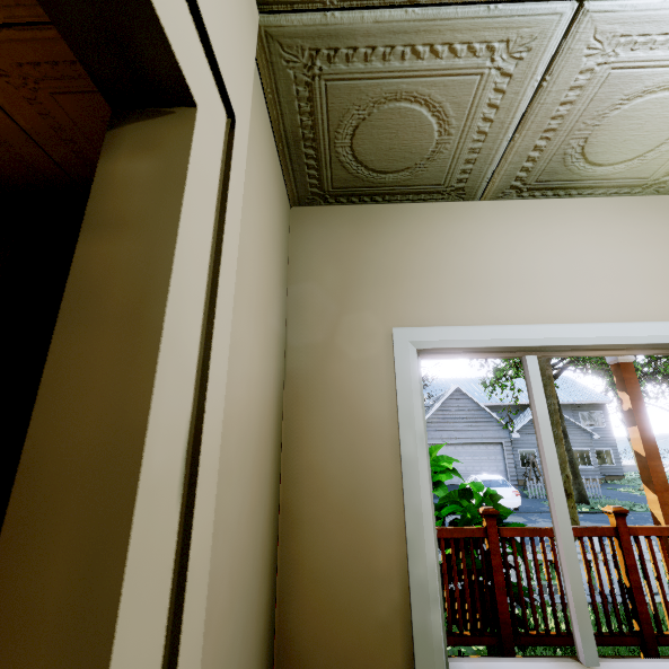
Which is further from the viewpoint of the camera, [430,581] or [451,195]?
[451,195]

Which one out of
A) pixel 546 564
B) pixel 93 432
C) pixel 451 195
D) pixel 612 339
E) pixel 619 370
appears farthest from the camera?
pixel 619 370

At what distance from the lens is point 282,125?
144cm

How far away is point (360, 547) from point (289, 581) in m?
0.29

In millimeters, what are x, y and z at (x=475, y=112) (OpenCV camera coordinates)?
(551, -869, 1386)

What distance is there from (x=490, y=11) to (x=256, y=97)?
30.1 inches

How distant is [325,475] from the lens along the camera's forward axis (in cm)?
150

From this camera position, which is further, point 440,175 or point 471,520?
point 471,520

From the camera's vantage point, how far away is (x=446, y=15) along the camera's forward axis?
3.51 feet

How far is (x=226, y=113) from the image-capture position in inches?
31.9

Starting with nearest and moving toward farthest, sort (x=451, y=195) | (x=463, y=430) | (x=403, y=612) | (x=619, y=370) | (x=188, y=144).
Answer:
(x=188, y=144) < (x=403, y=612) < (x=451, y=195) < (x=619, y=370) < (x=463, y=430)

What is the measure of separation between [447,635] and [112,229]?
3.71 m

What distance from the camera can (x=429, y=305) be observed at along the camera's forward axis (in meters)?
1.71

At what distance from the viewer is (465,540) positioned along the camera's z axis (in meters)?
3.91

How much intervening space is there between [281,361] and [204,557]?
100cm

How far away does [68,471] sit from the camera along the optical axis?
432 millimetres

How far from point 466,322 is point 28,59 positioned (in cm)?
191

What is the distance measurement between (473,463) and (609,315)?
78.3ft

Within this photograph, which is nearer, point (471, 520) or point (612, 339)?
point (612, 339)

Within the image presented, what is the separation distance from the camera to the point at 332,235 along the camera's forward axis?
1.85m

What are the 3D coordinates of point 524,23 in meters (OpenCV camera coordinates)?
(0.59, -0.97, 1.09)

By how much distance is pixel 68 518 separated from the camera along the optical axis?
42 cm

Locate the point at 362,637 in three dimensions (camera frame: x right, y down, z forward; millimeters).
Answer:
(102, 1088, 1324)
